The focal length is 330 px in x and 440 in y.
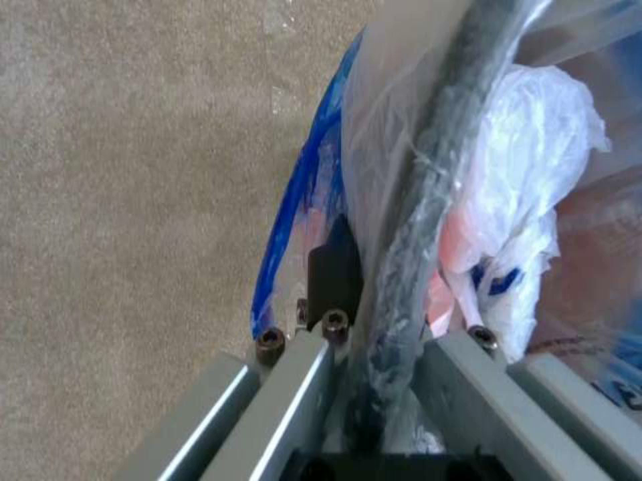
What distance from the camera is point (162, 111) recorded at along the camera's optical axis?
1.293 feet

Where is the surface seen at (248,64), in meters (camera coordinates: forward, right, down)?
(0.428, -0.094, -0.174)

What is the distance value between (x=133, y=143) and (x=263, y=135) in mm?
155

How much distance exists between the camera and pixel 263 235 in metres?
0.436

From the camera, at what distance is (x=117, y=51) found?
37.7cm

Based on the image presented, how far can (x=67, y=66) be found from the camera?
361mm

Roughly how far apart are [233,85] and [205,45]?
4.8 centimetres

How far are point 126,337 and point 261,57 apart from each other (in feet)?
1.026

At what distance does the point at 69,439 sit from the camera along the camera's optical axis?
36.3 cm

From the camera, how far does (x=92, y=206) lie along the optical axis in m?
0.370

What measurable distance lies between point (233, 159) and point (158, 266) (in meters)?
0.136

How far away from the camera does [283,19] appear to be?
17.47 inches

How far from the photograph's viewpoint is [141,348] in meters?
0.388

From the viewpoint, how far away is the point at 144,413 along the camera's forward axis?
0.389 m

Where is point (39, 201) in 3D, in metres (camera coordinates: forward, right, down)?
(0.353, -0.308, -0.032)

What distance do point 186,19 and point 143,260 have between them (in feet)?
0.750

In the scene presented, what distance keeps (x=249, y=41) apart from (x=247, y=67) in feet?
0.086

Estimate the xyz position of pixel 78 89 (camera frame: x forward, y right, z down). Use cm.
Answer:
(36.4, -27.3, -12.8)
